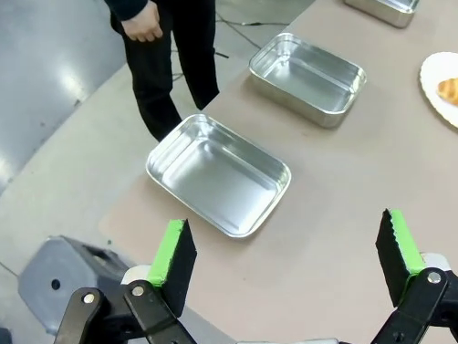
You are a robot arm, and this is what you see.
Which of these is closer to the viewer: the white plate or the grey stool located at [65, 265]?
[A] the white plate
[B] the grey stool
[A] the white plate

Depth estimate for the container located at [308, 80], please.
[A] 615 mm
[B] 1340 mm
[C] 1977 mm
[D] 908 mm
[A] 615 mm

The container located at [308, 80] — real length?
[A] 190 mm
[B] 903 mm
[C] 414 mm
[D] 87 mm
[A] 190 mm

